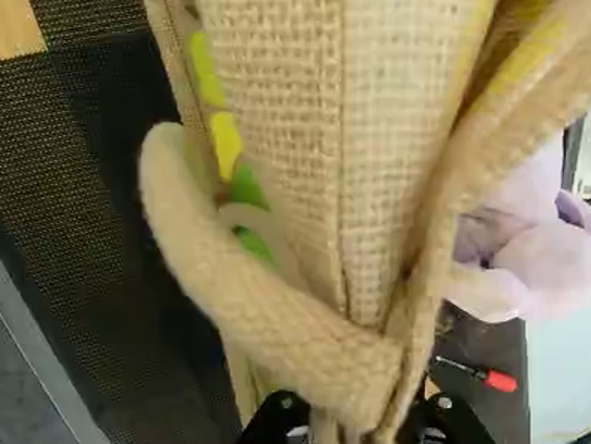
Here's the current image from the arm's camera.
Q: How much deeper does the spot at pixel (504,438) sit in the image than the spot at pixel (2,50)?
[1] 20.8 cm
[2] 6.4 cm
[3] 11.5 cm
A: 1
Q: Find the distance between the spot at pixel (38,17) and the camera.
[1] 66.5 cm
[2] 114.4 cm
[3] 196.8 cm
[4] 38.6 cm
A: 4
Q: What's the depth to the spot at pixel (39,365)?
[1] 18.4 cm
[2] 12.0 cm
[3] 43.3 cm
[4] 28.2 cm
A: 3
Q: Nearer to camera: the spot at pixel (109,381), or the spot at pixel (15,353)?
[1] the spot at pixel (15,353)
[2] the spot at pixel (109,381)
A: 1
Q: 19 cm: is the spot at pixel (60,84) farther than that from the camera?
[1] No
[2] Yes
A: 2
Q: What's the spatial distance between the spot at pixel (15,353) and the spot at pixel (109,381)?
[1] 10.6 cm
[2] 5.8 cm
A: 1
